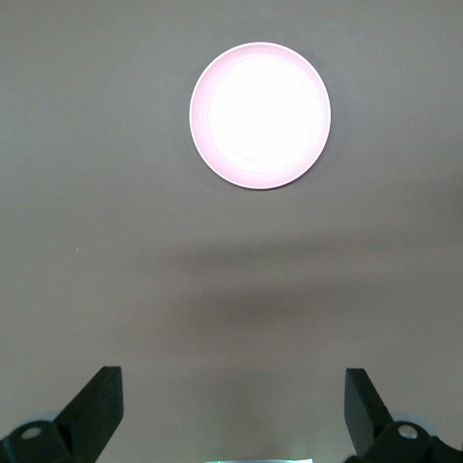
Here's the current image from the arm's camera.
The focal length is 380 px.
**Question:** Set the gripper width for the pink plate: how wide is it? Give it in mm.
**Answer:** approx. 199 mm

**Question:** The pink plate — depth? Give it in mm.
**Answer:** approx. 540 mm

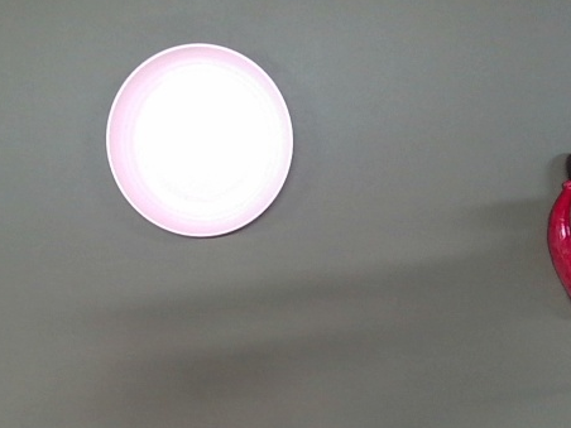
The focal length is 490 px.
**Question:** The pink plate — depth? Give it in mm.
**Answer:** approx. 532 mm

